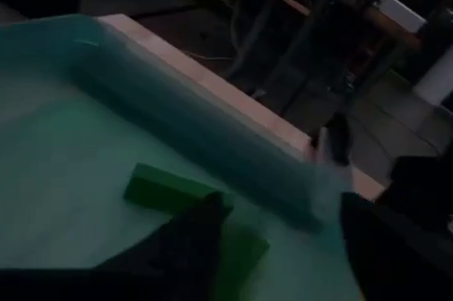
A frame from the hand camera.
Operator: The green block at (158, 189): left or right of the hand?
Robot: left
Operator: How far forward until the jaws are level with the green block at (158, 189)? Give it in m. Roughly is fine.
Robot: 0.09 m
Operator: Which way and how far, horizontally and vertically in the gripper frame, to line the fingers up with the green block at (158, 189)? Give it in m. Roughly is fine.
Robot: 0.07 m to the left, 0.04 m down
